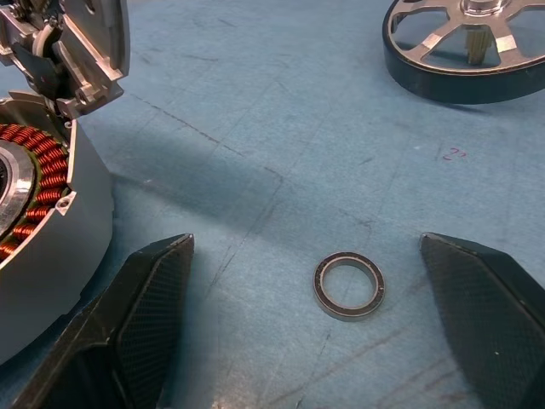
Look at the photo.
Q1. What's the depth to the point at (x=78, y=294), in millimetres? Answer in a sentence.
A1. The camera sees the point at (x=78, y=294) at a depth of 95 millimetres.

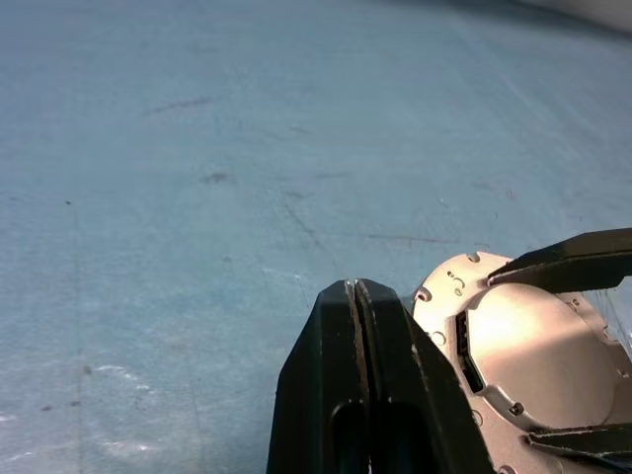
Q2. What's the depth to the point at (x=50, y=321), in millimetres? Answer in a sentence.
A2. The camera sees the point at (x=50, y=321) at a depth of 142 millimetres.

